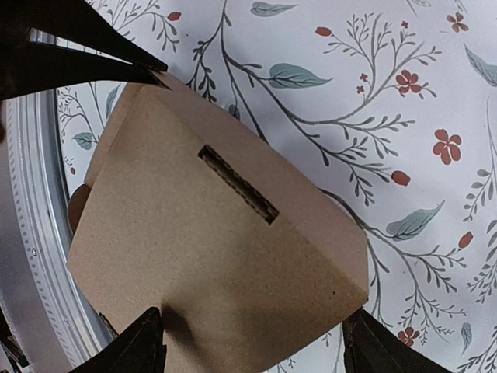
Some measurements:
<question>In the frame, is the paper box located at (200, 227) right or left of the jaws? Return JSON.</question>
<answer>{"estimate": "left"}</answer>
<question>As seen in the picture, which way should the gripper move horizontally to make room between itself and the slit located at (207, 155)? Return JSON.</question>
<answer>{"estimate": "right"}</answer>
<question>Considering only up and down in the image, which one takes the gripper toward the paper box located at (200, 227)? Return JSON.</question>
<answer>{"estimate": "up"}</answer>
